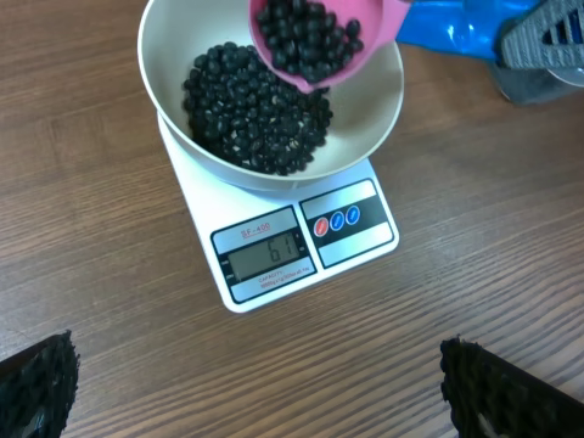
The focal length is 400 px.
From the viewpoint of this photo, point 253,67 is 297 mm away.
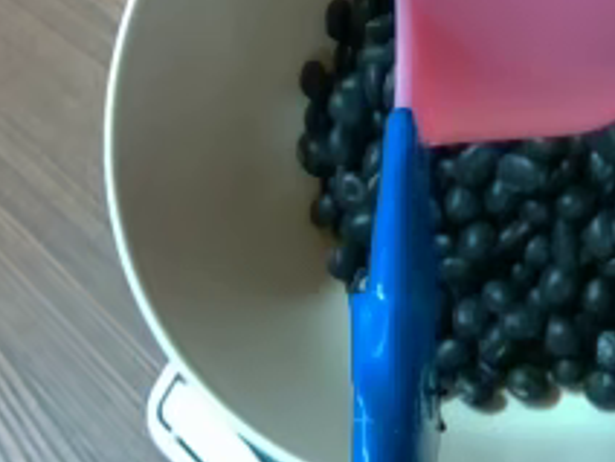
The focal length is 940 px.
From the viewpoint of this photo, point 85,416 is 324 mm away.
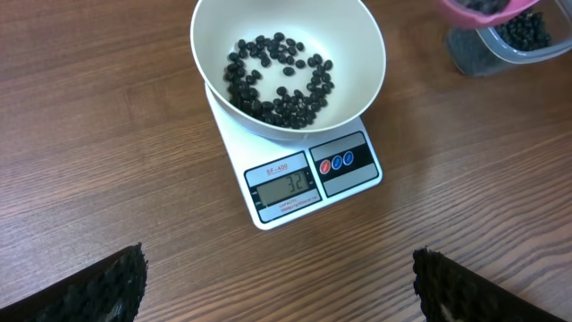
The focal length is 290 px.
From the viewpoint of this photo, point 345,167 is 312 mm away.
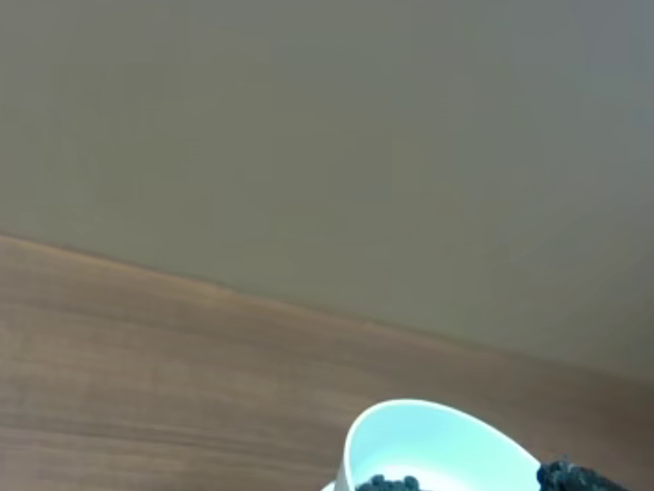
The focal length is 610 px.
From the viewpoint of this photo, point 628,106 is 629 mm away.
